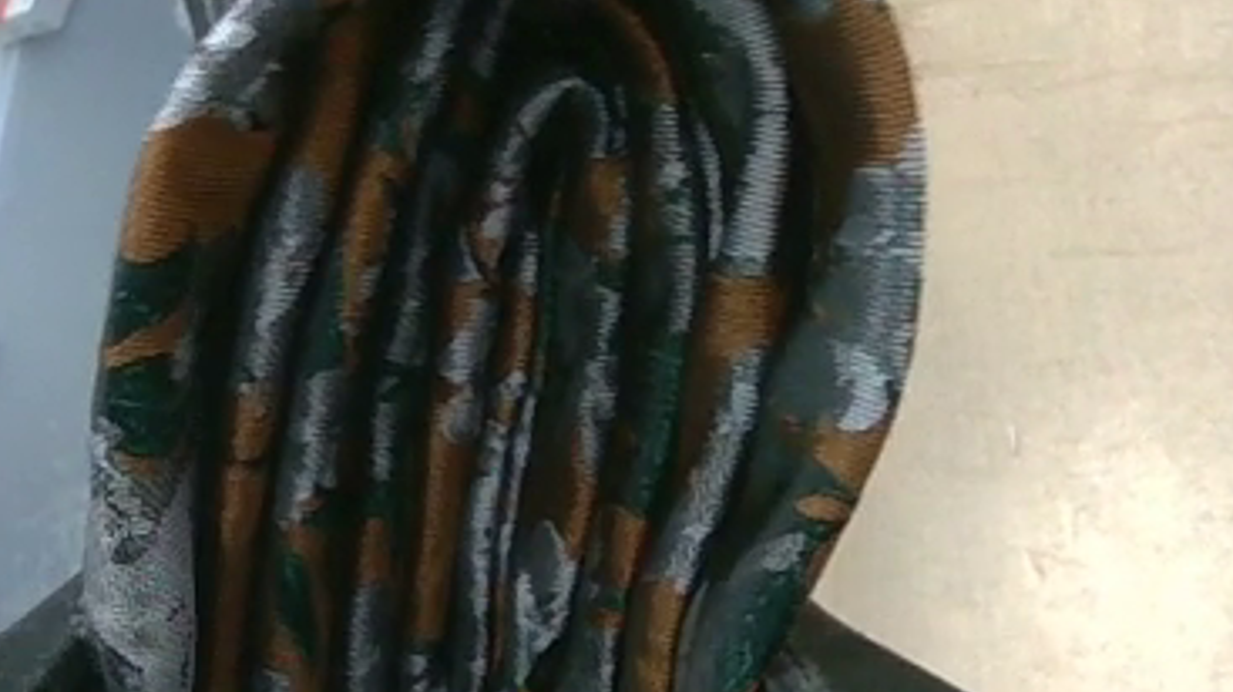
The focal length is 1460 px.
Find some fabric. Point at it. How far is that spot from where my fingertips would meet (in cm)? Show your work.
Where the fingertips would meet: pixel (421, 533), depth ≈ 15.0 cm
Fabric: pixel (522, 260), depth ≈ 11.9 cm
Forward = object depth - fingertip depth = 11.9 - 15.0 = -3.1 cm
Right of the fingertips ≈ 0.9 cm
Down from the fingertips ≈ -2.5 cm
Total distance = sqrt(forward^2 + right^2 + down^2) = sqrt((-3.1)^2 + 0.9^2 + (-2.5)^2) = 4.1 cm
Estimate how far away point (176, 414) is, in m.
0.103
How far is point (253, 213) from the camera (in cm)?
10.2
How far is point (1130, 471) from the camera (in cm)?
31.1
